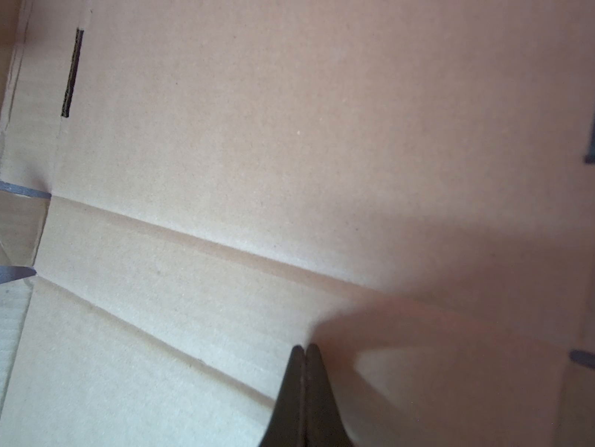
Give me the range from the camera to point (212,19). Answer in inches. 4.9 inches
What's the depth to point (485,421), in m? 0.077 meters
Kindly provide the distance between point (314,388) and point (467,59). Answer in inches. 4.3 inches
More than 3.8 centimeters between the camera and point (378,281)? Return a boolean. True
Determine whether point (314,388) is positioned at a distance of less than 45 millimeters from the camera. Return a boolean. False
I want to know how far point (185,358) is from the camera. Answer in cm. 11.7 centimeters
